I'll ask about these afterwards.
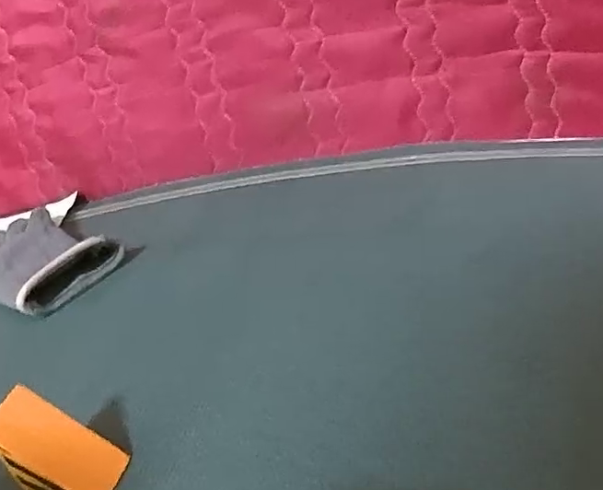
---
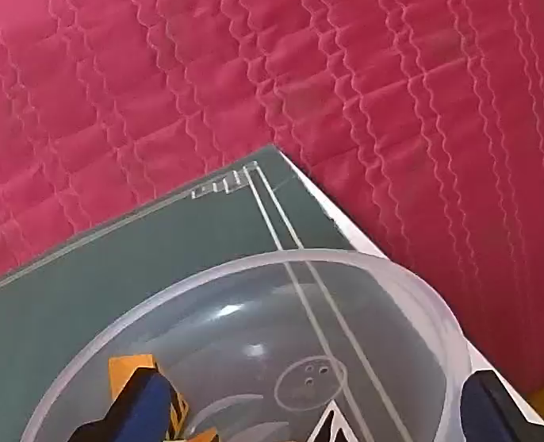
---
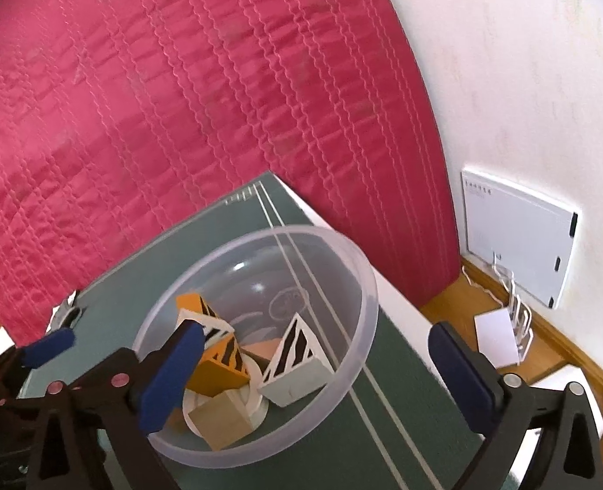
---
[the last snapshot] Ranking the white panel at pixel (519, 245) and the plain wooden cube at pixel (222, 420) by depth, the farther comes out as the white panel.
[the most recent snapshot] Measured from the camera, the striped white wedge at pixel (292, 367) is 14.0 cm away.
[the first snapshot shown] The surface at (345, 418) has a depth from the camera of 21.8 cm.
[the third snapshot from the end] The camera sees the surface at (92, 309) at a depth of 34.8 cm.
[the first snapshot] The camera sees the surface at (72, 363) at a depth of 29.7 cm.
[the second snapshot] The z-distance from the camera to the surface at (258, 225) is 42.7 cm.
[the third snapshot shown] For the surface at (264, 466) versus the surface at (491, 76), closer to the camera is the surface at (264, 466).
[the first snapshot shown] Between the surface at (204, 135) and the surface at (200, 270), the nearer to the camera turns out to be the surface at (200, 270).
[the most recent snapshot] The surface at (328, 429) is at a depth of 13.0 cm.
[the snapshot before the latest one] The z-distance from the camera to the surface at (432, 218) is 70.0 cm.
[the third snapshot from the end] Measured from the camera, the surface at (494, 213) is 35.3 cm away.
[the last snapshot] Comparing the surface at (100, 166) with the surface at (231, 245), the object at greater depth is the surface at (100, 166).
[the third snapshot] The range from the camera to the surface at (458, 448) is 8.9 cm.
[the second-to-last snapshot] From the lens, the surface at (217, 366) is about 26.9 cm away.
